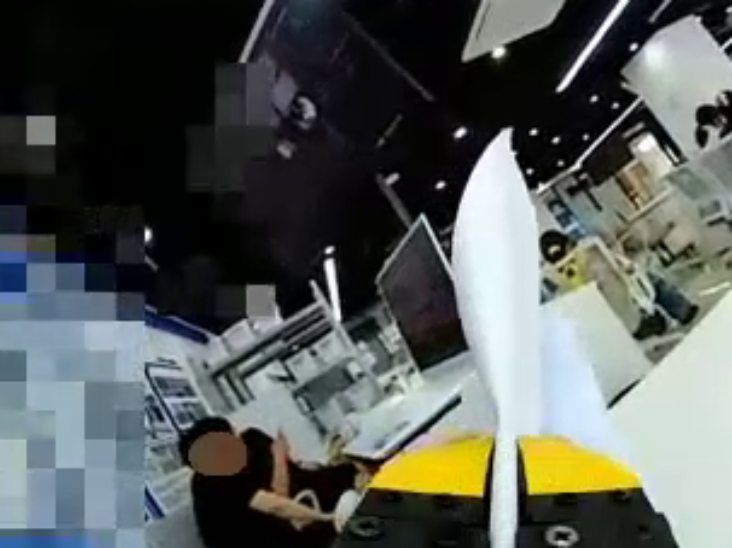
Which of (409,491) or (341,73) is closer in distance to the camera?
(409,491)

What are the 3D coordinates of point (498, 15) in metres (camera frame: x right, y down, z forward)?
(0.857, -1.797, 3.119)

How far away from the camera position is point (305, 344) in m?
5.185

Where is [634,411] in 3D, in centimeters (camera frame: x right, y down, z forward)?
(31.8, 18.1, 55.0)

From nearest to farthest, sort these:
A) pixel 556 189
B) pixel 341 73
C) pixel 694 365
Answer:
pixel 694 365 < pixel 341 73 < pixel 556 189

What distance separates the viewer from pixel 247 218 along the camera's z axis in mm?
1143

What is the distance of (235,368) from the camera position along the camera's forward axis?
5166mm

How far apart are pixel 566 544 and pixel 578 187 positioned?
5087mm

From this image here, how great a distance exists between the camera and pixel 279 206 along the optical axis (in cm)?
104.9

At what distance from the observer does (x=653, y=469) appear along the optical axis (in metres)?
0.392

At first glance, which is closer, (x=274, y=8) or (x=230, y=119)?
(x=274, y=8)

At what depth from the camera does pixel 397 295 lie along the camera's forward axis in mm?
1037

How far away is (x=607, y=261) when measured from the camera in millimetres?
2504

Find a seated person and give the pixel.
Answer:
(247, 505)

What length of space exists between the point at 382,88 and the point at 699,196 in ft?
10.906

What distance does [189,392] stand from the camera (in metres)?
4.133

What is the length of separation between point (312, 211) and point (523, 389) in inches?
35.37

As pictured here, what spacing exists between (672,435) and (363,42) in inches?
27.01
